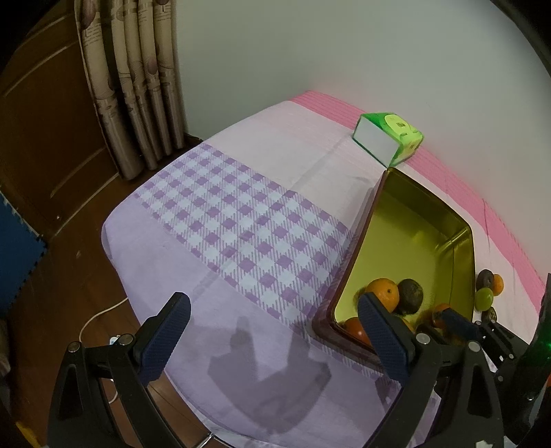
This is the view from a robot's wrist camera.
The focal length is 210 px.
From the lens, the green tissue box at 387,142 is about 30.6 cm away.
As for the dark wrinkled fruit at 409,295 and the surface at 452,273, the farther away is the surface at 452,273.
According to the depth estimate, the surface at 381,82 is 37.5 cm from the camera.
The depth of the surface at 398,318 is 7.7 cm.
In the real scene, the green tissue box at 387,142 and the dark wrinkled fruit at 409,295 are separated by 25.9 cm, point to point.
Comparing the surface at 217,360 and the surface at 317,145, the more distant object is the surface at 317,145.
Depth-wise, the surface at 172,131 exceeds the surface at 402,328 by 84.1 cm.
